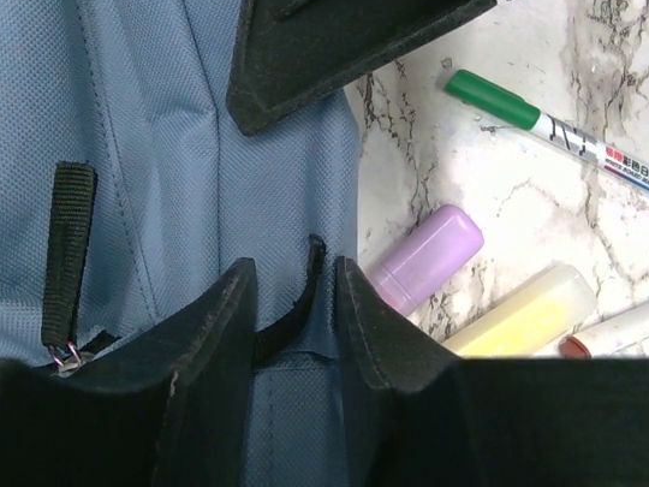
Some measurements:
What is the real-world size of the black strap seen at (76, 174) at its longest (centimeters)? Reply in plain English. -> The actual length of the black strap seen at (76, 174) is close to 5.1cm.
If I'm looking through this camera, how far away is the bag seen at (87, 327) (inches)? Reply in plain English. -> The range from the camera to the bag seen at (87, 327) is 5.8in.
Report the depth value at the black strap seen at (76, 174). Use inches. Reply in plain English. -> Measured from the camera, the black strap seen at (76, 174) is 5.3in away.
